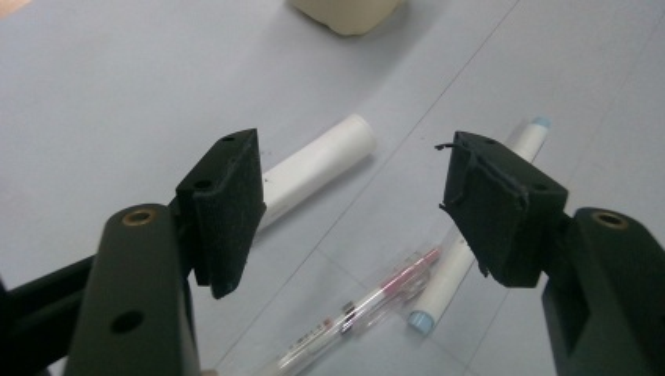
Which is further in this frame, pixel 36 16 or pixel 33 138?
pixel 36 16

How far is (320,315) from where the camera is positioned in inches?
6.60

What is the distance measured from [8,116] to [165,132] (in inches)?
4.06

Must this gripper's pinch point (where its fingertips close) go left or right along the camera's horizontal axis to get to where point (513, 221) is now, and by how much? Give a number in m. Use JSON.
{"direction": "right", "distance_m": 0.038}

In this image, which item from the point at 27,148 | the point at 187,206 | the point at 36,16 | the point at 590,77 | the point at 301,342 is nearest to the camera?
the point at 187,206

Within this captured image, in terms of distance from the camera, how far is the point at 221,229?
0.081 metres

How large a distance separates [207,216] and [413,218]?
133 millimetres

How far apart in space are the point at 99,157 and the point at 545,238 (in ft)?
0.755

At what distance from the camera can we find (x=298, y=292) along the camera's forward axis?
0.565ft

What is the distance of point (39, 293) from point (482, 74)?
0.819 ft

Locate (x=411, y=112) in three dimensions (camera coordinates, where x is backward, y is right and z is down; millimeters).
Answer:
(-218, 51, -49)

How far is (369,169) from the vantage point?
20.1 centimetres

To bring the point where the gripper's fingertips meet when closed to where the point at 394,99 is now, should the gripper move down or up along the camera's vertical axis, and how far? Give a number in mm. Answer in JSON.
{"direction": "up", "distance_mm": 53}

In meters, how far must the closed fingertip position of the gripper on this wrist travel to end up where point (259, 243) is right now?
0.093

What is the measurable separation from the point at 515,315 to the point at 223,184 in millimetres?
159

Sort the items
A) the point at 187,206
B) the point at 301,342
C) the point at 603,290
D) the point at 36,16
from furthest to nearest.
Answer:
the point at 36,16 → the point at 301,342 → the point at 187,206 → the point at 603,290

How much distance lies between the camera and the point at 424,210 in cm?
19.0

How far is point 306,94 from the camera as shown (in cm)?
22.4

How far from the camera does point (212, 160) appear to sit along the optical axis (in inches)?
3.58

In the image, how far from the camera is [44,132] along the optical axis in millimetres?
211

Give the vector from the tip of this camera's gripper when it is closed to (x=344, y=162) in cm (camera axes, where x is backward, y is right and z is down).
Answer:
(-7.7, 0.2, -0.9)

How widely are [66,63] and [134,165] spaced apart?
10.4cm

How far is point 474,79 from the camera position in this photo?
22.9 centimetres

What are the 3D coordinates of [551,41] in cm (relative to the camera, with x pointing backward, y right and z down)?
(-24.4, 15.8, -10.6)

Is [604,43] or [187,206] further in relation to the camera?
[604,43]

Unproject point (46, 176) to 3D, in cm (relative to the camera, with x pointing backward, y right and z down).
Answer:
(-19.9, -16.9, -0.7)

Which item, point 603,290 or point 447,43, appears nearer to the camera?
point 603,290
